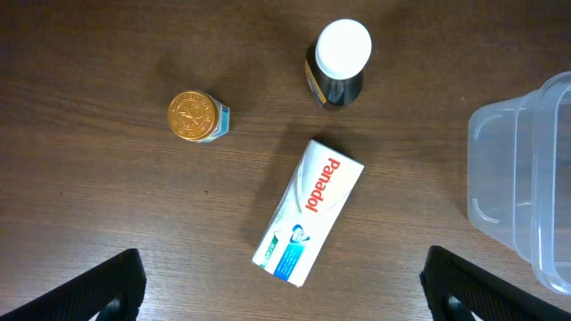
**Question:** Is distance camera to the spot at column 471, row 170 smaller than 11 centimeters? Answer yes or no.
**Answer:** no

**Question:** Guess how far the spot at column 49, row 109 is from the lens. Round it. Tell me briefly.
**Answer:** That's 29 centimeters.

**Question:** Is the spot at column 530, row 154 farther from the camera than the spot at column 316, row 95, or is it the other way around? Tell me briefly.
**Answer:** That would be the spot at column 316, row 95.

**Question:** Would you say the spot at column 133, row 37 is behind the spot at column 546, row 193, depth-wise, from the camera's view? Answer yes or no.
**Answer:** yes

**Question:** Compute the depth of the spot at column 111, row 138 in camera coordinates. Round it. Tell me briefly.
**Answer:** Depth: 29 centimeters.

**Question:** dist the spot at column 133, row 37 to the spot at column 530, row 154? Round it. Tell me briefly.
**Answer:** Close to 34 centimeters.

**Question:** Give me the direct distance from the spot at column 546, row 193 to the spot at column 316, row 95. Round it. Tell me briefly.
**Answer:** About 17 centimeters apart.

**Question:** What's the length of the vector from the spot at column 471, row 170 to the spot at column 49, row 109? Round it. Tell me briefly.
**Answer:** Around 41 centimeters, point to point.

